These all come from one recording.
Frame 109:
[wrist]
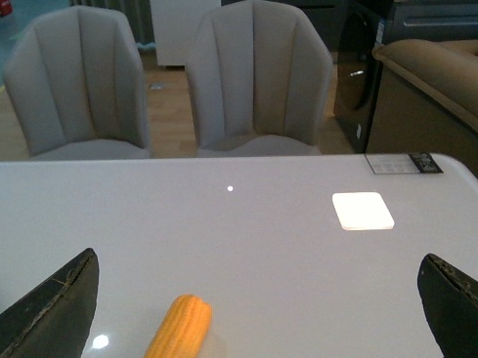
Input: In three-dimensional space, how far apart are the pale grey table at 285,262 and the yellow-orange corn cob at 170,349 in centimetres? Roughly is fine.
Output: 24 cm
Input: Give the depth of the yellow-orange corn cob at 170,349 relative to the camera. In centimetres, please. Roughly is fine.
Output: 39 cm
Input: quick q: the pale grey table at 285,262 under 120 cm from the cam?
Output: yes
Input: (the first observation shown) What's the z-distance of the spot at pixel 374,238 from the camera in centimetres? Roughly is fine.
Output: 63 cm
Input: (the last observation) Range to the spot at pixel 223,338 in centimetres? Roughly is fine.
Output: 46 cm
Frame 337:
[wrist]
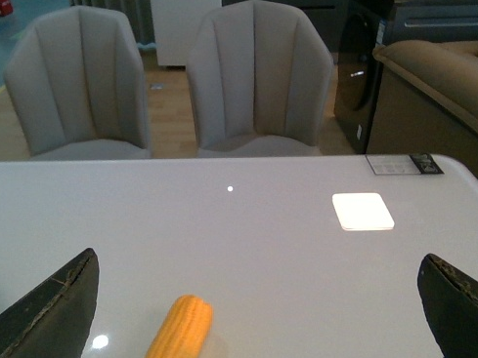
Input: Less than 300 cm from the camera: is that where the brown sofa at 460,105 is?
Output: yes
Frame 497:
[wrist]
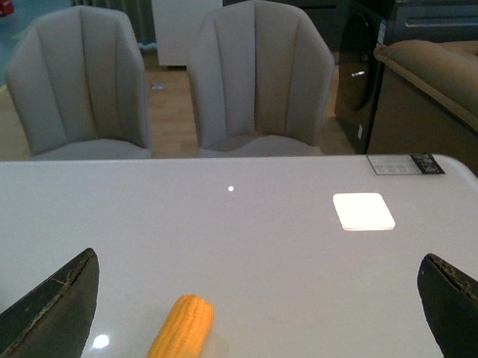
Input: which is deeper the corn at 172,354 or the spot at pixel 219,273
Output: the spot at pixel 219,273
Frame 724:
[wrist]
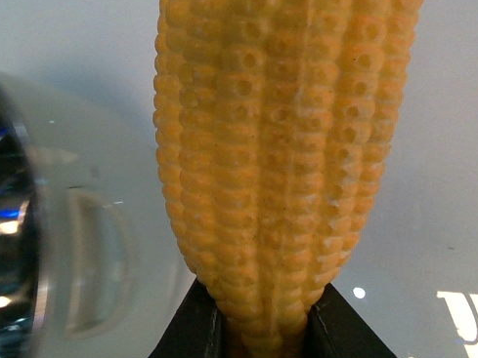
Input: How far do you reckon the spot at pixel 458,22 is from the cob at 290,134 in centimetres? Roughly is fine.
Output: 24 cm
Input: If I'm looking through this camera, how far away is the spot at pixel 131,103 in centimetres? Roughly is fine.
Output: 33 cm
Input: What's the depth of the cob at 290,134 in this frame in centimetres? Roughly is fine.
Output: 6 cm
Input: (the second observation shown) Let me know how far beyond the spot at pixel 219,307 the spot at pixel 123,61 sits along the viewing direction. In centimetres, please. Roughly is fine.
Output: 69 cm
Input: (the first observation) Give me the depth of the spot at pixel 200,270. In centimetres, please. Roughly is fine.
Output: 56 cm
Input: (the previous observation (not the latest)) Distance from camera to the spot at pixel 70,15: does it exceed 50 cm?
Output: yes
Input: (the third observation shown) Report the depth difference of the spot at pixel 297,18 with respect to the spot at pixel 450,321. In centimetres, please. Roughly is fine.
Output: 107 cm
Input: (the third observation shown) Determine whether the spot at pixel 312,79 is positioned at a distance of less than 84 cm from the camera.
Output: no
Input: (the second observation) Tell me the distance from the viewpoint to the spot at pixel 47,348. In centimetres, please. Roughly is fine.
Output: 8 cm
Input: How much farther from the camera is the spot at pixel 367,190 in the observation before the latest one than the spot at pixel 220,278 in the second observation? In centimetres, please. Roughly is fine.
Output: 19 cm
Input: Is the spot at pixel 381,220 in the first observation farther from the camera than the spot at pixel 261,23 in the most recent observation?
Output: yes
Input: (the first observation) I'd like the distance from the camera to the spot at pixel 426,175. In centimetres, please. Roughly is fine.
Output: 78 cm
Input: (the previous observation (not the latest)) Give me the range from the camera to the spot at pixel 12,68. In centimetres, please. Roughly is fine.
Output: 115 cm
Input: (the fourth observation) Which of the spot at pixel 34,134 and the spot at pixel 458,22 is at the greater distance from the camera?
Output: the spot at pixel 458,22
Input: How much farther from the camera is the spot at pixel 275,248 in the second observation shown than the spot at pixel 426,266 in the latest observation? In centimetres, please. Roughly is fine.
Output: 37 cm
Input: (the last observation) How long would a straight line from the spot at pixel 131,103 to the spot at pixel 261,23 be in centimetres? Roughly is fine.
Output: 29 cm
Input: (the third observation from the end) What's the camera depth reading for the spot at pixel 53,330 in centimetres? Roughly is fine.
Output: 8 cm
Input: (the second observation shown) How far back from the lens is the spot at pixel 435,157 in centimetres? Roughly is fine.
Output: 84 cm
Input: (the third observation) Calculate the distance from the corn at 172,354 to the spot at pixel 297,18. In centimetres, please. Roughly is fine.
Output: 105 cm
